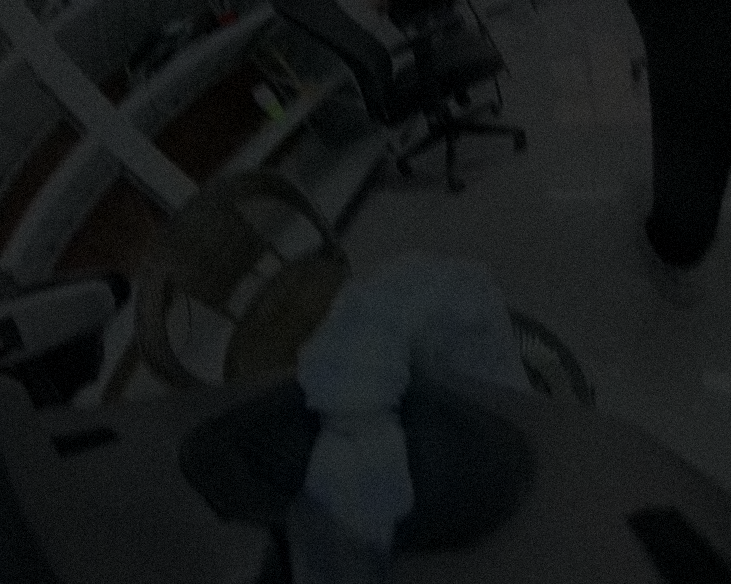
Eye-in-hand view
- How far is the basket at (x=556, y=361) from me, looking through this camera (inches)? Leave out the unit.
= 15
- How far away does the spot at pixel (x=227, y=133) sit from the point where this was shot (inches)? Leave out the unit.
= 46
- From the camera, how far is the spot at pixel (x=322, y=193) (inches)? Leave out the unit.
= 49
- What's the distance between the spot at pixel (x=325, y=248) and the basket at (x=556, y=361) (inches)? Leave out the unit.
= 21
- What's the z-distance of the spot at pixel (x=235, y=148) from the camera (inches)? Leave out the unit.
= 49
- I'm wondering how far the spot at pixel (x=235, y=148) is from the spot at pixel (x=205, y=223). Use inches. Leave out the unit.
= 39
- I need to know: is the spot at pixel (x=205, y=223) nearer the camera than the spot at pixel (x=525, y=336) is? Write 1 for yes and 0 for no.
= 0
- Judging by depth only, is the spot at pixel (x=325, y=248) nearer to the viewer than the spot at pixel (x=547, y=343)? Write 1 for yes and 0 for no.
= 0
